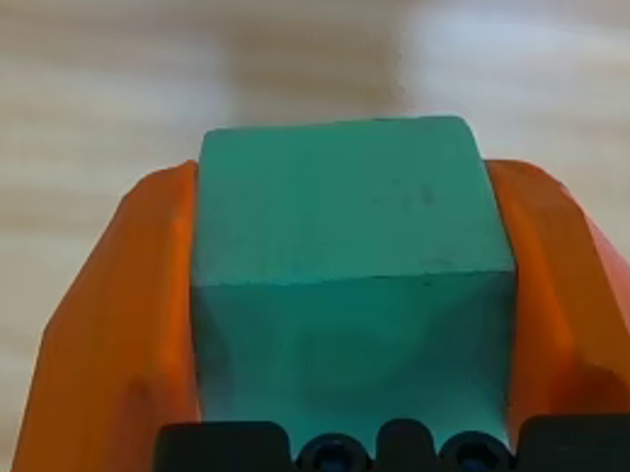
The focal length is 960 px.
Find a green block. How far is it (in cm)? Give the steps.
Location: (350, 248)
Edges: (193, 293), (514, 277)
Size in the image = sqrt((514 - 193)**2 + (293 - 277)**2) = 321 px
Real size ~ 3.9 cm
Depth = focal length * real size / size in the image = 960 * 3.9 / 321 = 11.7 cm
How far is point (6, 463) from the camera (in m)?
0.233
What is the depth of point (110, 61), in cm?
17.7
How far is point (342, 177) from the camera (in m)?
0.131
